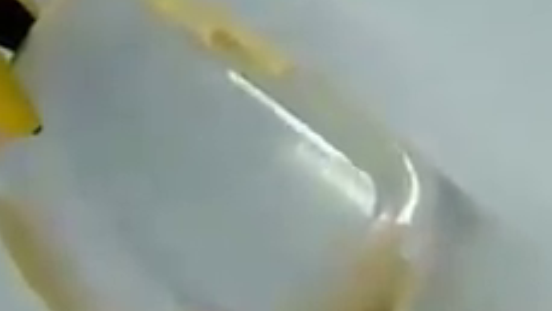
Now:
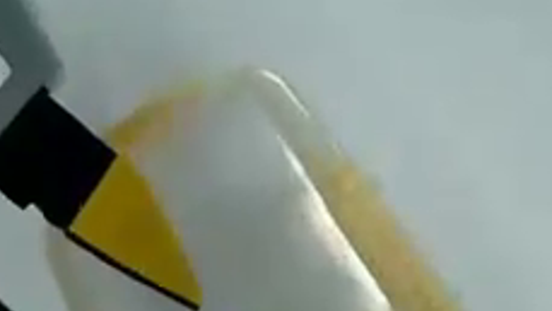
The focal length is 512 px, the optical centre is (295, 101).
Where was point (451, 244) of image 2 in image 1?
[343, 54]
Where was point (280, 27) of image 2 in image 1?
out of view
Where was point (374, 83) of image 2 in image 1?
out of view
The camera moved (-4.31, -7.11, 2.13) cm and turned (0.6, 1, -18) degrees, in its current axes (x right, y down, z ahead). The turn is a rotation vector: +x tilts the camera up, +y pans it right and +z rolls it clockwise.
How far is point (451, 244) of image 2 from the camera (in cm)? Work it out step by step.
Same point in image 1: (343, 54)
Lens distortion: too large to triangulate
Depth ≈ 20.1 cm
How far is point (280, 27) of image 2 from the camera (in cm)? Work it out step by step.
Same point in image 1: out of view, so can't triangulate
Depth ≈ 26.8 cm
